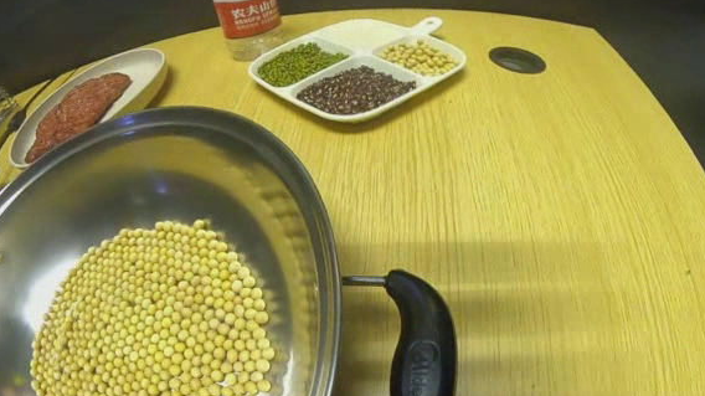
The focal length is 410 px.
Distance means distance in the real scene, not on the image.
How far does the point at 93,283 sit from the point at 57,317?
0.039 meters

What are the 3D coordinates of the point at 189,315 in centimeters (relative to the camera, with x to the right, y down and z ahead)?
(-8.9, 6.7, 19.3)

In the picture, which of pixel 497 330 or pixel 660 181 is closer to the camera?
pixel 497 330

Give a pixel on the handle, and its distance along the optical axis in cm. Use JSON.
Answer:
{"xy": [418, 371], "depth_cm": 10.2}

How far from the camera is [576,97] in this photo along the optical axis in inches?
11.94

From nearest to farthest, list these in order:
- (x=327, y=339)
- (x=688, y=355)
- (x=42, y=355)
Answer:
(x=327, y=339) < (x=688, y=355) < (x=42, y=355)

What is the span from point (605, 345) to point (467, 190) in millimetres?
130

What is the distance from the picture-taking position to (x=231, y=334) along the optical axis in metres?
0.183

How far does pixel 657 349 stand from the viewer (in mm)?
150

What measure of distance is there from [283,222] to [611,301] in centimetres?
17.6

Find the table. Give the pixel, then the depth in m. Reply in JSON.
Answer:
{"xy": [596, 245], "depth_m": 0.200}

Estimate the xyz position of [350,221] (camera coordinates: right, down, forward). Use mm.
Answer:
(-1, 15, 232)

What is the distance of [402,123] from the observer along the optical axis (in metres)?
0.290

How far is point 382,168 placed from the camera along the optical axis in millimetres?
260

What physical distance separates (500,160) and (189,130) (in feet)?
0.635

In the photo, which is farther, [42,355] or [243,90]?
[243,90]

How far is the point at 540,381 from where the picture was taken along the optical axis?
0.496 ft

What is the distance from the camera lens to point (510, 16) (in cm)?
43.5

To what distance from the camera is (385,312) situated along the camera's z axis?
189 mm
